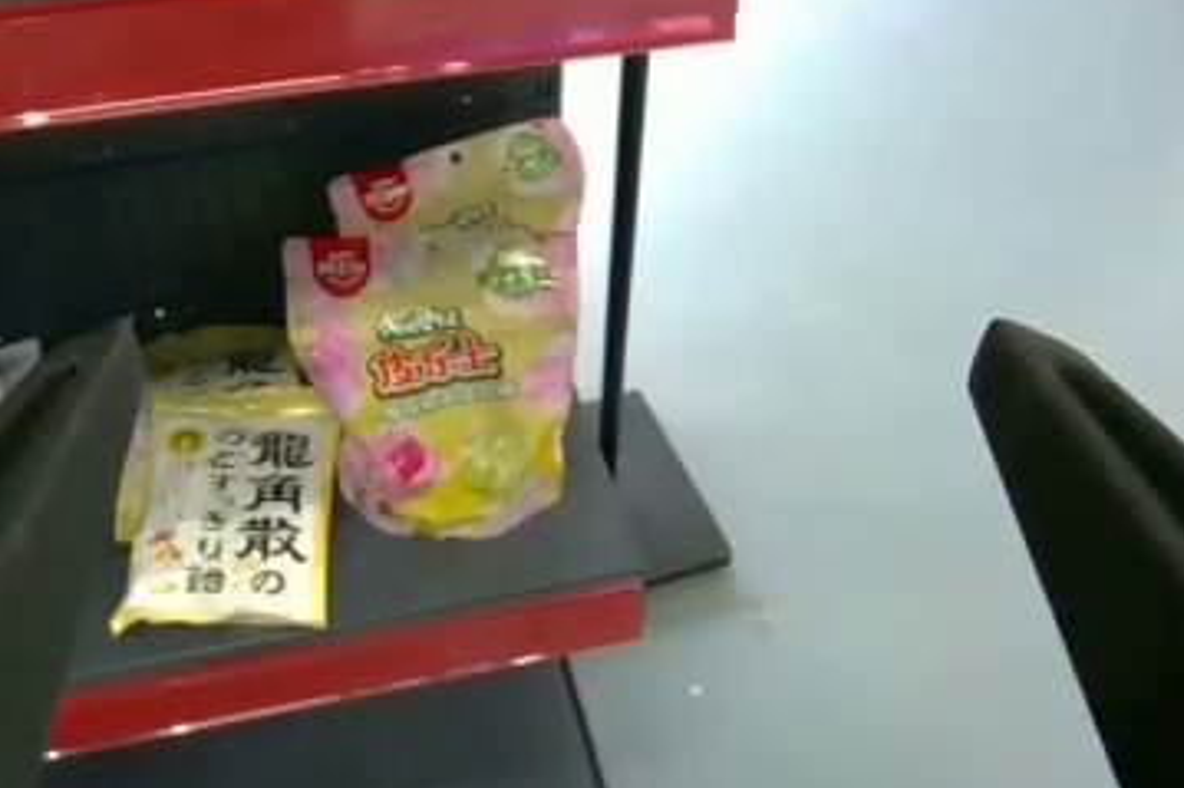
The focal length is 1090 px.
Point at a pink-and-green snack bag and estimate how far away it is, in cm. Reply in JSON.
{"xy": [430, 314], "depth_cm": 62.6}
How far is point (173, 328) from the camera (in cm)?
84.6
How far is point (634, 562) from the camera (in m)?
0.70
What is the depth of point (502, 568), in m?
0.70
